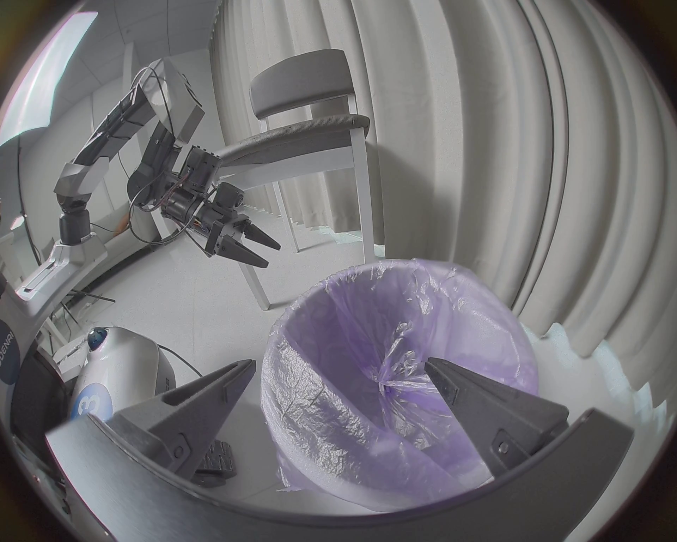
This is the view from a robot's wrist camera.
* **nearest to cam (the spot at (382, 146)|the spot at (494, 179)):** spot at (494, 179)
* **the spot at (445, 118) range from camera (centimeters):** 30.4
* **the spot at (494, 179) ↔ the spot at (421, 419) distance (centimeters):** 46.3
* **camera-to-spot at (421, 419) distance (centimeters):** 15.3
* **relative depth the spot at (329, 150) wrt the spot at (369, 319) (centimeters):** 7.5
